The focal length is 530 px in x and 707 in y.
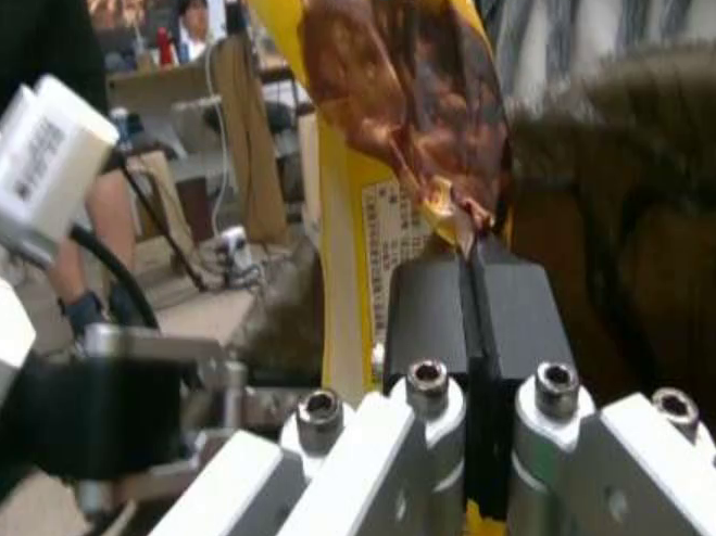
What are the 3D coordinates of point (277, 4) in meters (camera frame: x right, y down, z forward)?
(-0.020, -0.050, 0.134)

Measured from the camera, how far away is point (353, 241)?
0.145 m

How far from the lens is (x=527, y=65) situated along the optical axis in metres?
0.386

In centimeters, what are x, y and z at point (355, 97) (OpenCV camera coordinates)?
(0.0, -3.3, 13.4)

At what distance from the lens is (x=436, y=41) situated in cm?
13.4

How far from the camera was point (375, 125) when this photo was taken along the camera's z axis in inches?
5.30

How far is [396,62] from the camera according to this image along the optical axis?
0.134 m

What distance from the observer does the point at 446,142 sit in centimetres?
13.5

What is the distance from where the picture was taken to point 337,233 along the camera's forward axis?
14.6cm

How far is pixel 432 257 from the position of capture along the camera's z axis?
0.421 ft

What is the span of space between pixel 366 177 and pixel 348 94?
1.7 cm

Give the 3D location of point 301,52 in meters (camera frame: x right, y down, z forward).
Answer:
(-0.014, -0.041, 0.134)

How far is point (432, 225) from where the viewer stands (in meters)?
0.133
